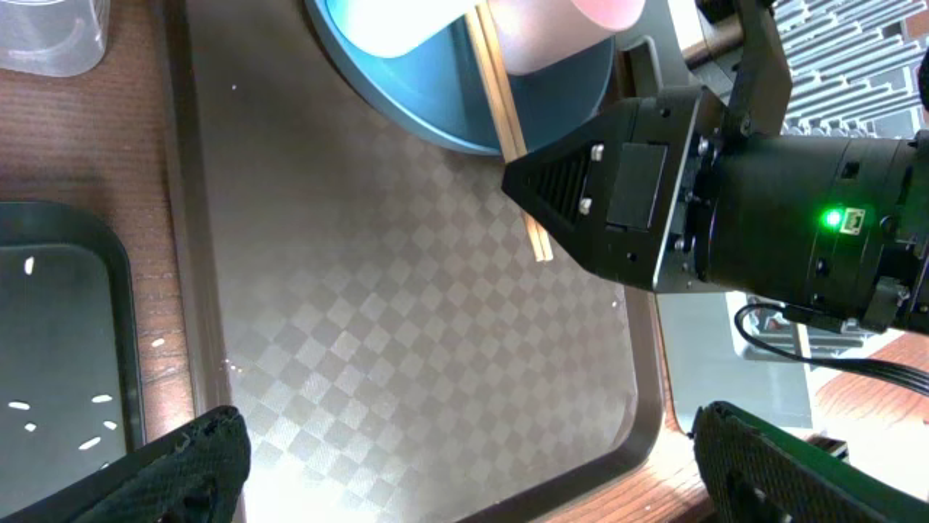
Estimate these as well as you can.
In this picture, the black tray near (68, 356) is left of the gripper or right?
Left, I think.
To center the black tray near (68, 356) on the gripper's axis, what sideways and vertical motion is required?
Move 15.8 centimeters left and 4.3 centimeters down.
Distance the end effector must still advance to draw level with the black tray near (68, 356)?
7.9 centimeters or so.
